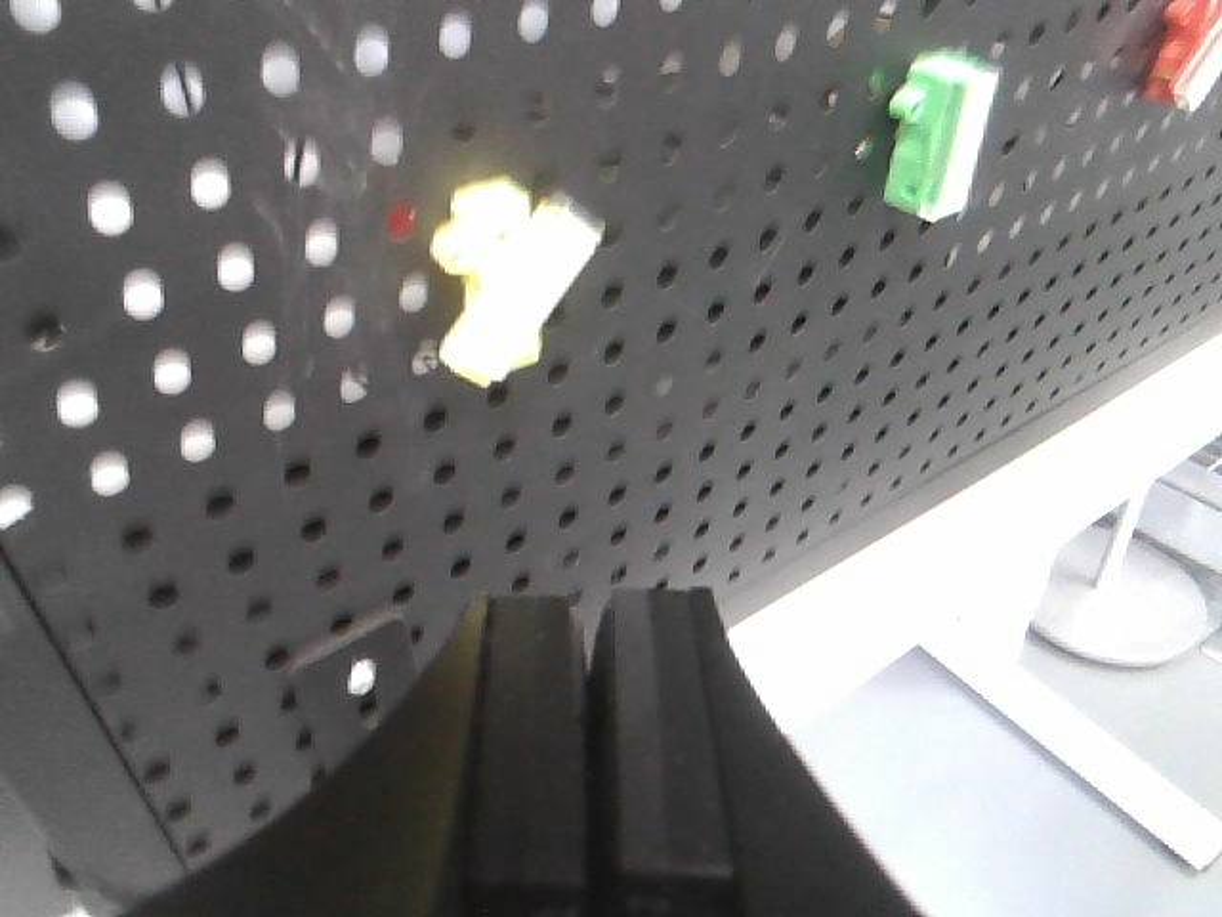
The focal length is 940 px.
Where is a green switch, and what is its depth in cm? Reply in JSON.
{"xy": [936, 130], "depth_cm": 23.3}
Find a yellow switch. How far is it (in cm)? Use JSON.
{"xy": [506, 274], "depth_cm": 18.5}
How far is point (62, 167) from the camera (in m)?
0.145
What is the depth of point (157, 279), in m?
0.162
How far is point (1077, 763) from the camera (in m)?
1.253
